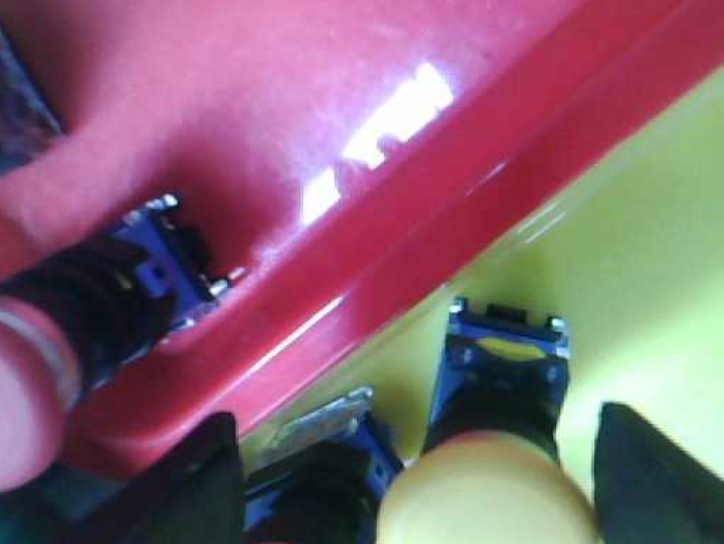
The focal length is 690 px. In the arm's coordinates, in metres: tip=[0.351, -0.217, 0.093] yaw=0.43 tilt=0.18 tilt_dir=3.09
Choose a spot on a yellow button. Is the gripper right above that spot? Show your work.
Yellow button: at (490, 536)
Spot straight below the gripper: (433, 458)
Offset right in the picture ≈ 0.010 m
Offset up in the picture ≈ -0.012 m
Picture right, in the arm's axes = (cos(yaw), sin(yaw)) = (cos(0.43), sin(0.43)) = (0.909, 0.417)
Picture up, in the arm's axes = (-sin(yaw), cos(yaw)) = (-0.417, 0.909)
Move = offset right · picture right + offset up · picture up = 0.010 · (0.909, 0.417) + (-0.012) · (-0.417, 0.909) = (0.014, -0.007) m
Goal = tip + move = (0.351, -0.217) + (0.014, -0.007) = (0.365, -0.224) m
Length of the move = √(0.014² + (-0.007)²) = 0.016 m
Lined up (within 0.02 m)? 0.016 < 0.02, so yes
